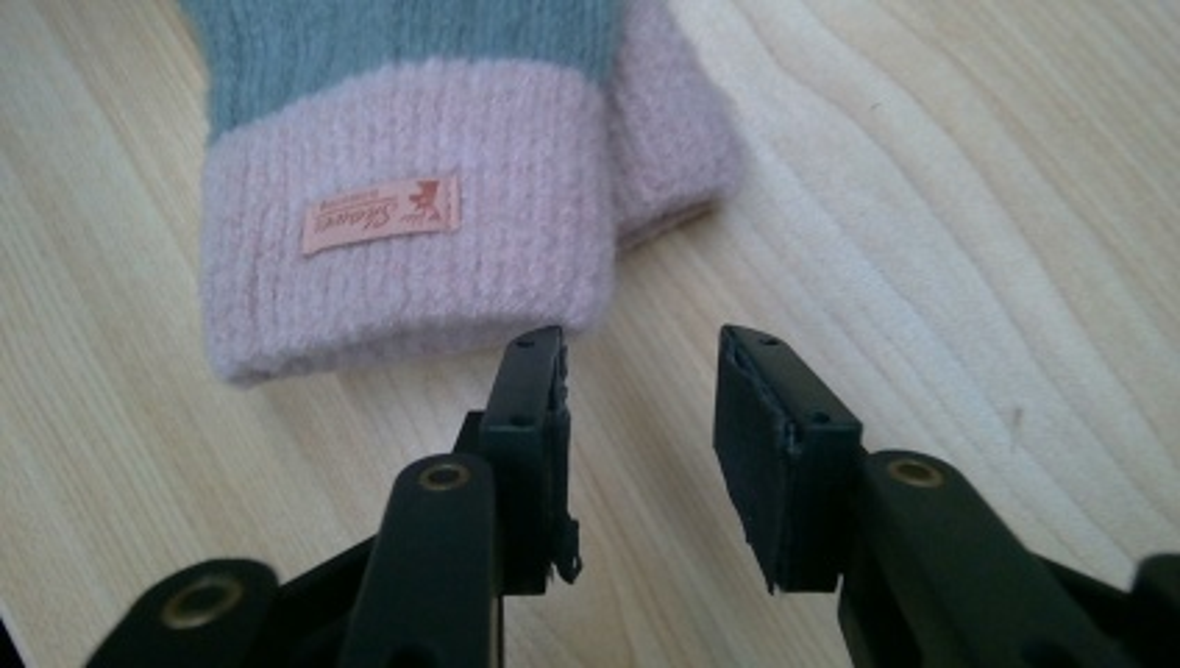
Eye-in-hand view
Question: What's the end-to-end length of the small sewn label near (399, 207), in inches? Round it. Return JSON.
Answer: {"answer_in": 1}

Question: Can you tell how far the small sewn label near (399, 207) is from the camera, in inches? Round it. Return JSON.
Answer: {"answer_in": 4}

